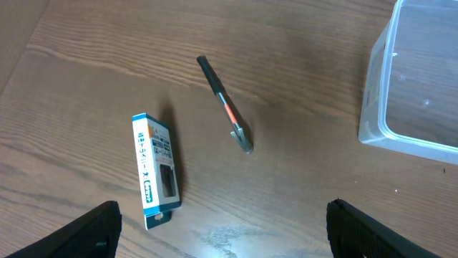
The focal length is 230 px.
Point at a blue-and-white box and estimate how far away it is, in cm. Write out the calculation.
Location: (153, 149)
Endpoints: (148, 115), (164, 222)
Size in pixels = √((164 - 148)² + (222 - 115)²) = 108 px
True size ≈ 15.5 cm
Depth = focal length × true size / size in pixels = 230 × 15.5 / 108 = 33.0 cm
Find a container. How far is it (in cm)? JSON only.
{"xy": [409, 112], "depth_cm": 34.2}
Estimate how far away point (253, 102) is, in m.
0.379
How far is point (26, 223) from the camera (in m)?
0.388
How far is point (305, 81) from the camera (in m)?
0.376
